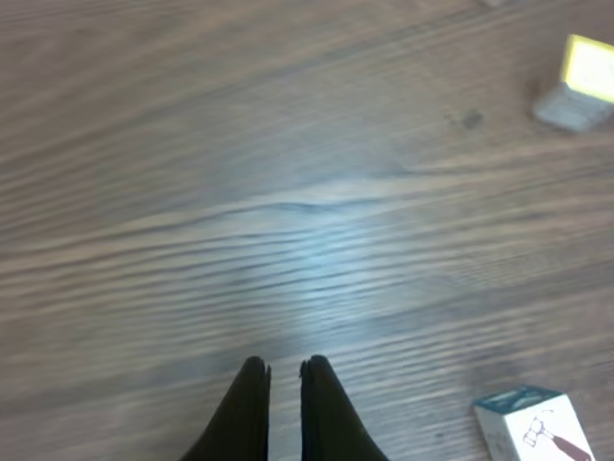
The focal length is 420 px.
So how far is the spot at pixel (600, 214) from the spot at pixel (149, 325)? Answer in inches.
About 9.5 inches, straight-line.
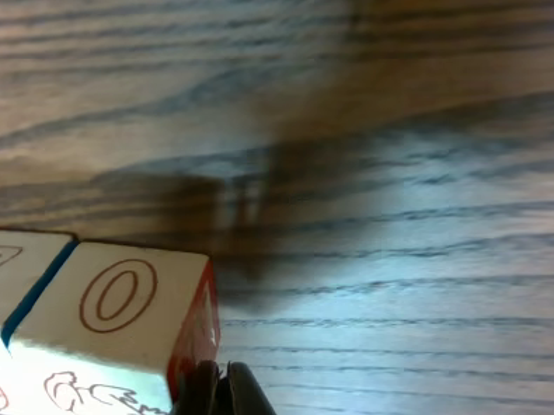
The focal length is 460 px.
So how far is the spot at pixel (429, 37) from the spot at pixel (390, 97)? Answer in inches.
About 0.4 inches, straight-line.
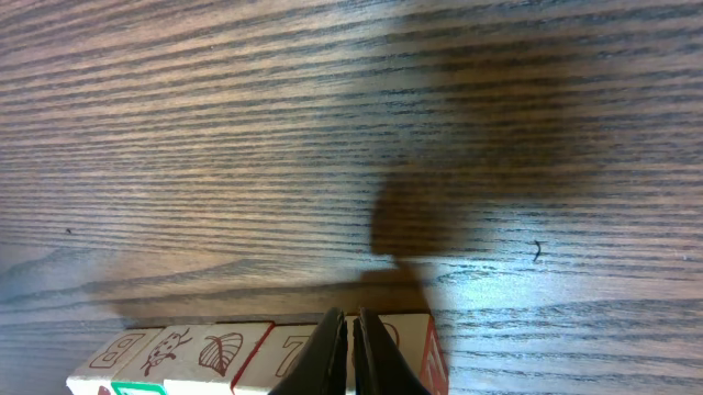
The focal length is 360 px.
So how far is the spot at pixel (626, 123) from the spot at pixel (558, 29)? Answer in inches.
About 1.0 inches, straight-line.
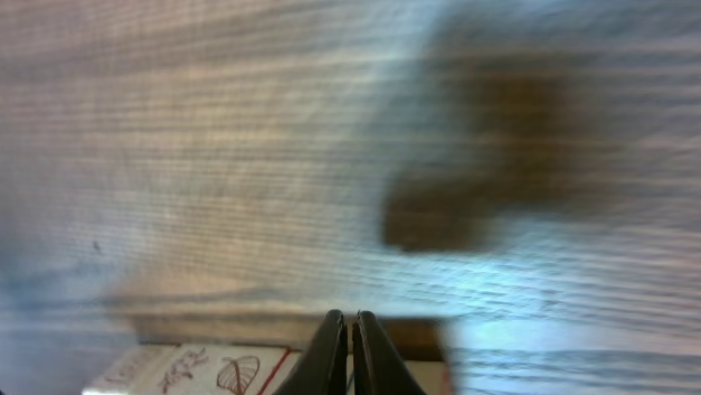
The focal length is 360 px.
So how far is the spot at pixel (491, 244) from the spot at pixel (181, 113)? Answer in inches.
About 4.2 inches, straight-line.
